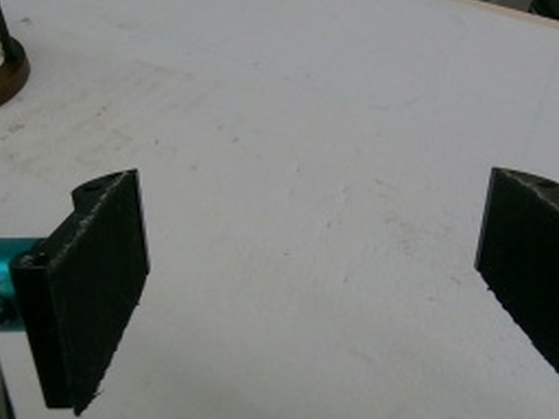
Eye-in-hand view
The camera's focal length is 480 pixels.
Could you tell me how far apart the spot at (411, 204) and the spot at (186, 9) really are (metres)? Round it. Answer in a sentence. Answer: In the real scene, the spot at (411, 204) and the spot at (186, 9) are separated by 0.26 m, point to point.
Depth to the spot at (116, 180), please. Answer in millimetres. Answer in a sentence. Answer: The estimated depth of the spot at (116, 180) from the camera is 101 mm.
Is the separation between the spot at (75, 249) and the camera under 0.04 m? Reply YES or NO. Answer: NO.
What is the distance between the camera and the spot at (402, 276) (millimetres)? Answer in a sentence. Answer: Relative to the camera, the spot at (402, 276) sits at a depth of 212 mm.
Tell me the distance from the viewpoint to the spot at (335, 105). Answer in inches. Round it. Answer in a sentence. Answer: The distance from the camera to the spot at (335, 105) is 12 in.
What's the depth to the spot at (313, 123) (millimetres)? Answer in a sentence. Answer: The spot at (313, 123) sits 291 mm from the camera.
